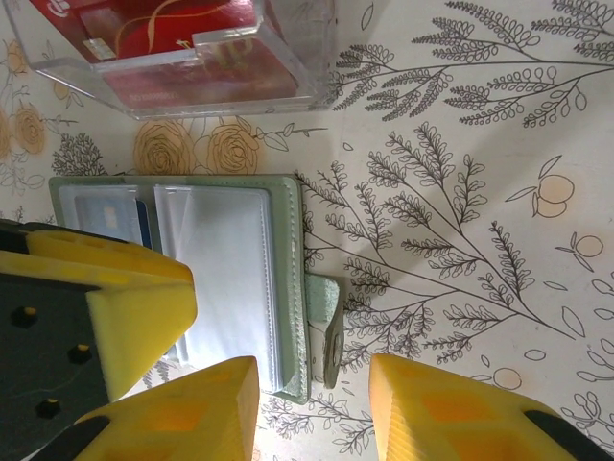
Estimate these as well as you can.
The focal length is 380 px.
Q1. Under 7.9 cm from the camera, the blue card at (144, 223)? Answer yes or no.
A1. no

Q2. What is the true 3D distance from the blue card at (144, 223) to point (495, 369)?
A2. 16.7 cm

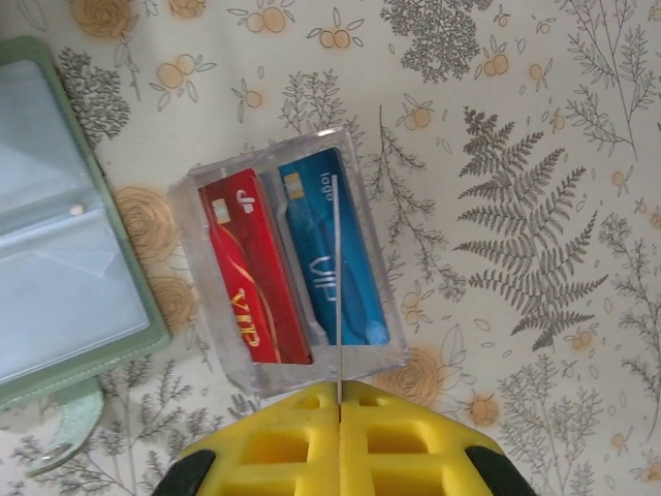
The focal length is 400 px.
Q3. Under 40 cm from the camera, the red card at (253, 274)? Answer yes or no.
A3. yes

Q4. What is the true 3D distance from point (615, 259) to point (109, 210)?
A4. 30.4 cm

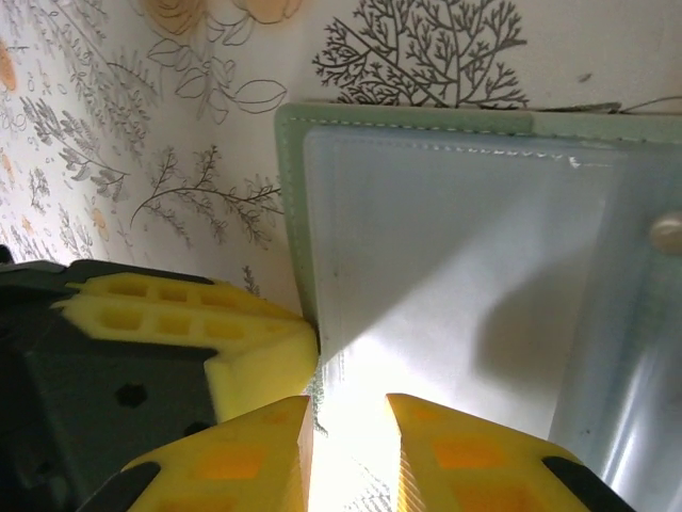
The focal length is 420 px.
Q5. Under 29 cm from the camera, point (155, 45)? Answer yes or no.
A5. yes

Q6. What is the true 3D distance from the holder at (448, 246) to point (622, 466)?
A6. 5.5 cm

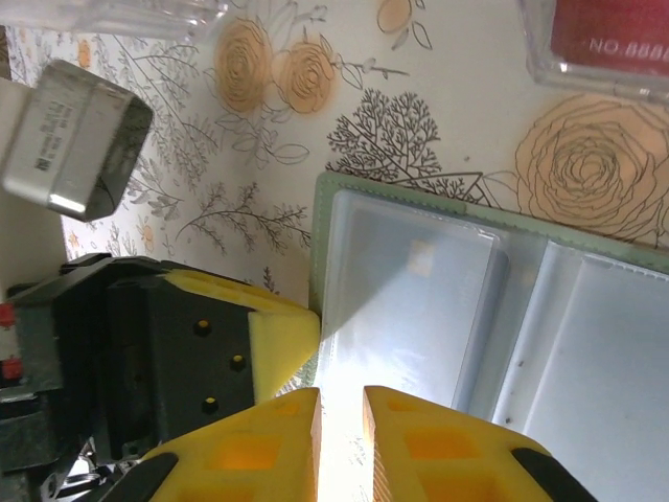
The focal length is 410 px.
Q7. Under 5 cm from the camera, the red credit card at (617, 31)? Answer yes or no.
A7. no

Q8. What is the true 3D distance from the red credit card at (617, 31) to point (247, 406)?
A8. 14.6 cm

